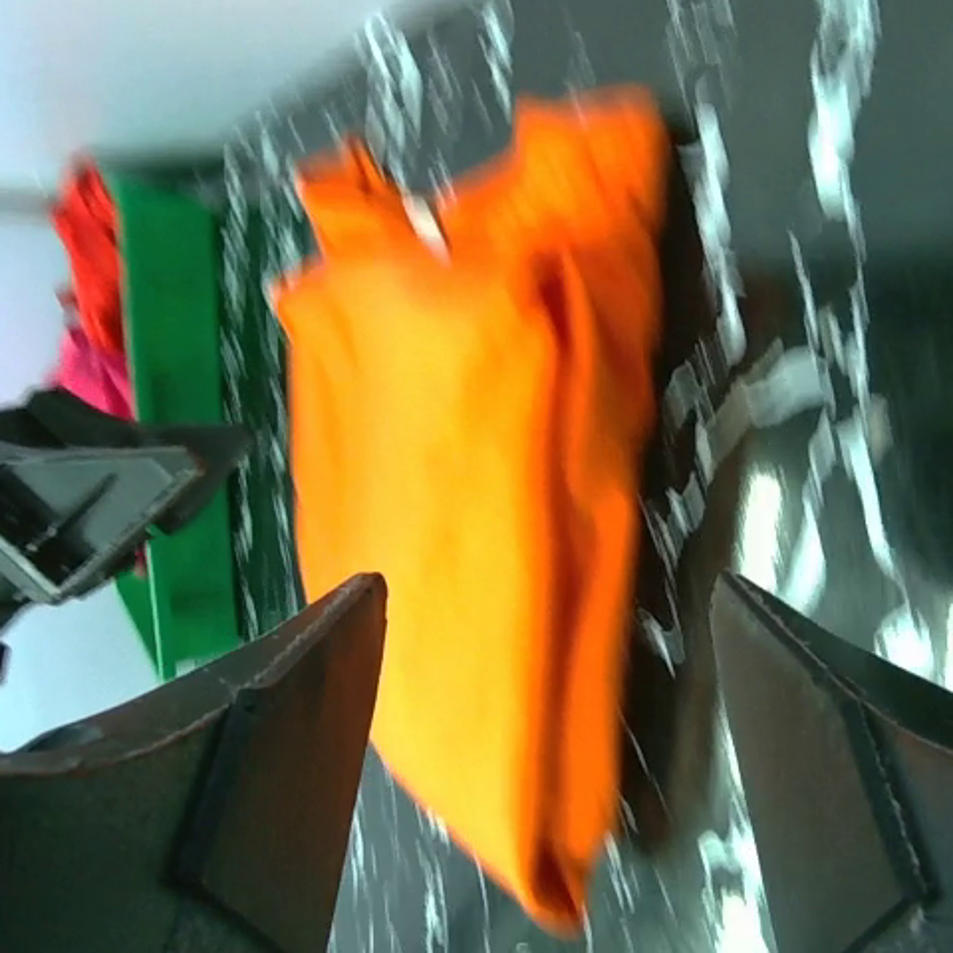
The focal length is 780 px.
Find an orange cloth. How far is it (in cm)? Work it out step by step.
Pixel: (86, 209)
Edges: (80, 167), (96, 345)
Size in pixels = √((96 - 80)² + (345 - 167)²) = 179 px
Actual size ≈ 12.5 cm
Depth = focal length × actual size / size in pixels = 780 × 12.5 / 179 = 54.5 cm
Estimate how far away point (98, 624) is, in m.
0.786
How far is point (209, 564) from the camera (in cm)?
59.5
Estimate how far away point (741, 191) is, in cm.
17.7
